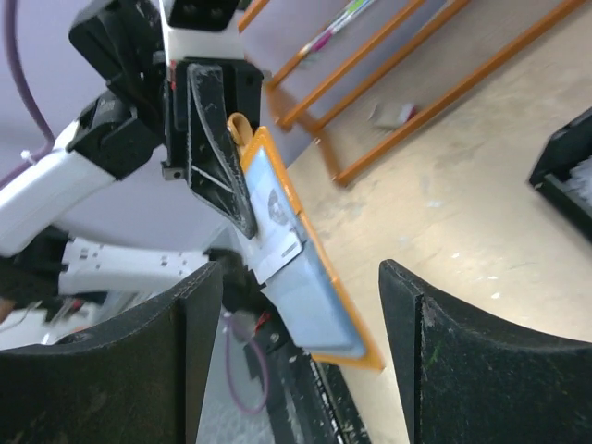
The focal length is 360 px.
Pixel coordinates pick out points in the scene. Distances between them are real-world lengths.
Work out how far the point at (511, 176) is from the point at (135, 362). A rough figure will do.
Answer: 20 inches
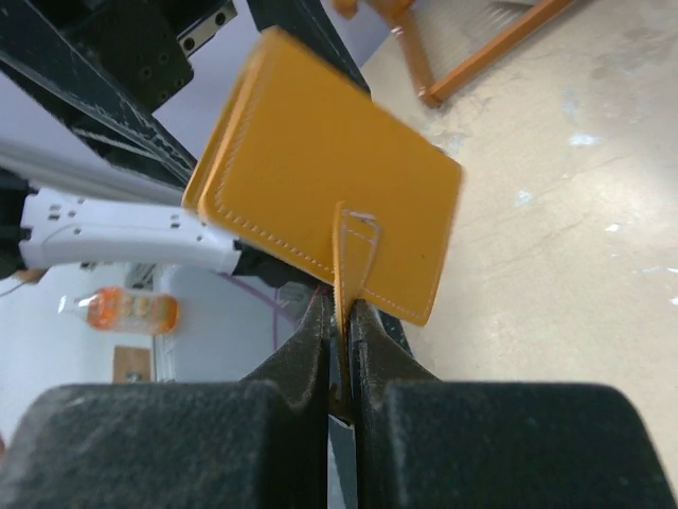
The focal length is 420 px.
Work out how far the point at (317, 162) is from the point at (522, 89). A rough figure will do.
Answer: 14 inches
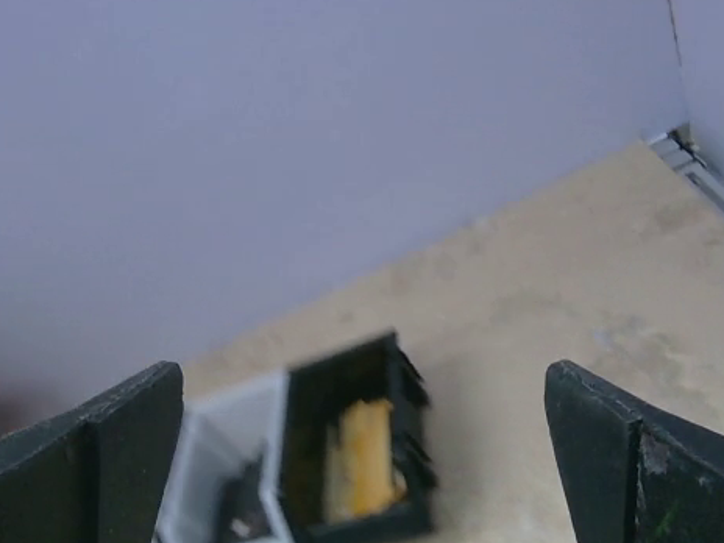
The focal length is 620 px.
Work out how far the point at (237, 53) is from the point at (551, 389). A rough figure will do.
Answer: 23 inches
